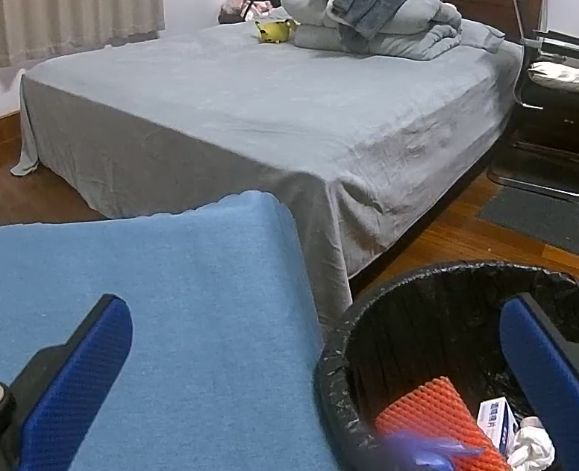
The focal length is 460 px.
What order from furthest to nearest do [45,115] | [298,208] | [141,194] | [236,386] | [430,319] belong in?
[45,115] > [141,194] > [298,208] > [430,319] > [236,386]

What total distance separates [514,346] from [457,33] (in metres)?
2.180

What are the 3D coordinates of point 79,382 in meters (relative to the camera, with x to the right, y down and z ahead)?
(-0.047, 0.034, 0.093)

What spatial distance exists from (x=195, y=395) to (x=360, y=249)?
29.53 inches

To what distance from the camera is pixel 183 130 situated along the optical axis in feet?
3.663

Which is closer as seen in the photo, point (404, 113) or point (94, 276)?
point (94, 276)

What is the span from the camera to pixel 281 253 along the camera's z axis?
0.570 metres

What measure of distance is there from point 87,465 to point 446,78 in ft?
5.033

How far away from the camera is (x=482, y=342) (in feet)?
1.683

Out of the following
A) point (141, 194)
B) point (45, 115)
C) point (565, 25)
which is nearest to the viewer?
point (141, 194)

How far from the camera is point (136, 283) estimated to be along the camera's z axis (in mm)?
502

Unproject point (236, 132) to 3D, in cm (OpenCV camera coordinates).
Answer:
(-12.5, -24.0, 105.3)

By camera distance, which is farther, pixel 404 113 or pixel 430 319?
pixel 404 113

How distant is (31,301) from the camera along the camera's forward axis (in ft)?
1.535

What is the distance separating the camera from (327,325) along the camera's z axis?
1.026m

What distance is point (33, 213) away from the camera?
64.25 inches

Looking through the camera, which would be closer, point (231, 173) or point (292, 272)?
point (292, 272)

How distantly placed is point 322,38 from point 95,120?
3.489 ft

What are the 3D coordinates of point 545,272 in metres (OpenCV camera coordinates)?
(0.299, 0.052, 0.480)

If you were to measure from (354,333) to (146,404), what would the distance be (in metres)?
0.204

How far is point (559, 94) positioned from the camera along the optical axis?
4.784ft

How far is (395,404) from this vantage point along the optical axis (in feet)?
1.525

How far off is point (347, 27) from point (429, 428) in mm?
1703
